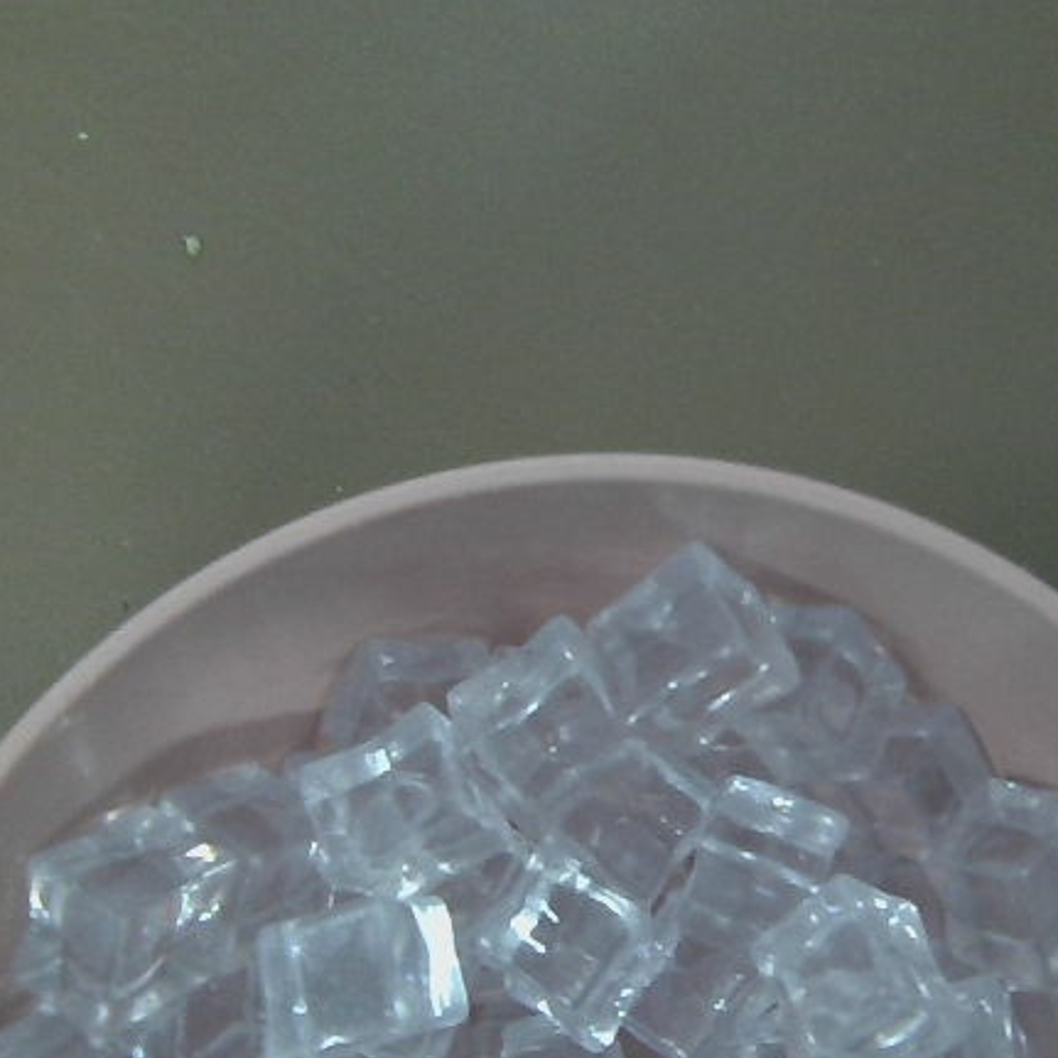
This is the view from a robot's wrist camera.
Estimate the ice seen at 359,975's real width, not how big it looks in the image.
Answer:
Approximately 30 mm.
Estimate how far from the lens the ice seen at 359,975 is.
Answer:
Approximately 178 mm.
